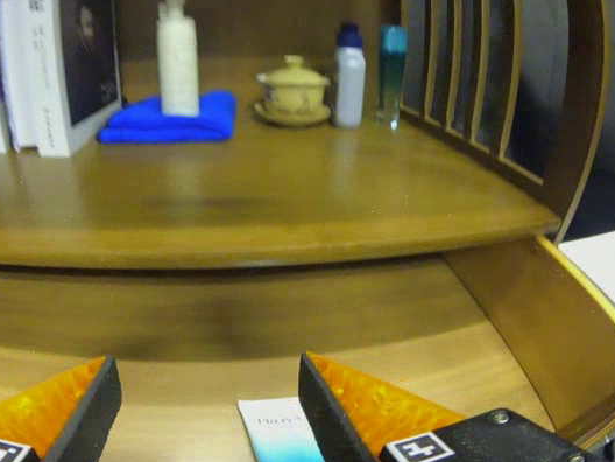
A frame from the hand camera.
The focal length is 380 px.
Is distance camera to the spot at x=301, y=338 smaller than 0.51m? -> yep
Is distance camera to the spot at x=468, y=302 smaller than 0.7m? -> yep
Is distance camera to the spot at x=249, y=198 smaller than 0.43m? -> yep
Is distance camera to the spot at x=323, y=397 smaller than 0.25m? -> yep
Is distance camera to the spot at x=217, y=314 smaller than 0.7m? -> yep
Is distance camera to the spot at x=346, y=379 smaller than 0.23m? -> yep
